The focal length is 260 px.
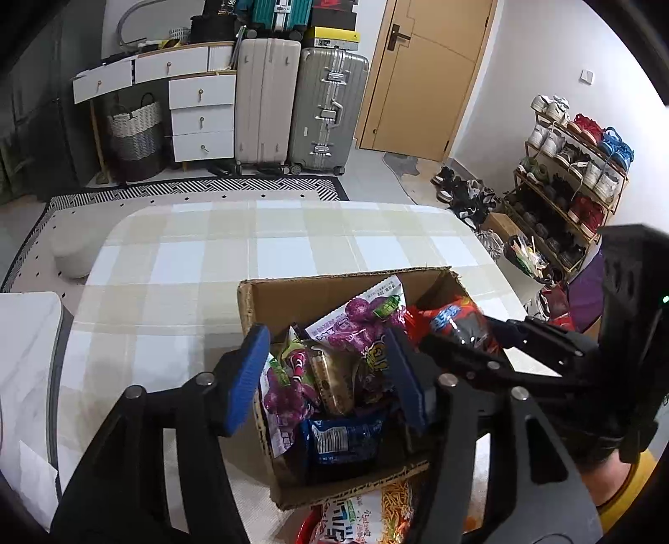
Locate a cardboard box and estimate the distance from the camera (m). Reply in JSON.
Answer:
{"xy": [318, 293], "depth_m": 0.209}

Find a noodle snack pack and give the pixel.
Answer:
(368, 515)

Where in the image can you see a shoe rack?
[577,168]

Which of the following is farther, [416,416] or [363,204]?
[363,204]

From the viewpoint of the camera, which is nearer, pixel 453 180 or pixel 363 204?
pixel 363 204

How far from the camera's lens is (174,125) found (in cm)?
100.3

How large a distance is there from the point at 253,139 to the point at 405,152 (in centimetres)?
133.6

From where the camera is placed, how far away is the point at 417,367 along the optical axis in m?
0.08

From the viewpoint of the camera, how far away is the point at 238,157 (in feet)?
4.13

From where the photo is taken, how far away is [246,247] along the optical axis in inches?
13.71

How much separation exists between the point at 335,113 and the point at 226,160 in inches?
25.55

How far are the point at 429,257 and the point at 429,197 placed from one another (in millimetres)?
1281

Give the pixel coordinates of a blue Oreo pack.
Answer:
(343, 440)

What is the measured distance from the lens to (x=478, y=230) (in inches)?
51.62

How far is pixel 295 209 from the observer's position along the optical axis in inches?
16.96

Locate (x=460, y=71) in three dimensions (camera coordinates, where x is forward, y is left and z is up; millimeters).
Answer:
(1454, -1080, 1557)

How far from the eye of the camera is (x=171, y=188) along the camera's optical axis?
1.15 metres

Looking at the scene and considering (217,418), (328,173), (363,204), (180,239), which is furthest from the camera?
(328,173)

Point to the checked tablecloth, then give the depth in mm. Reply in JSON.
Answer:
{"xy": [251, 251], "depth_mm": 344}

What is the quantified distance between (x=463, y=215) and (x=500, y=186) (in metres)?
0.67

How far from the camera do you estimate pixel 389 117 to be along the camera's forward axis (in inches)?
67.77

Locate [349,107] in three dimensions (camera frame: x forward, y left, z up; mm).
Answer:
(1169, -111, 812)
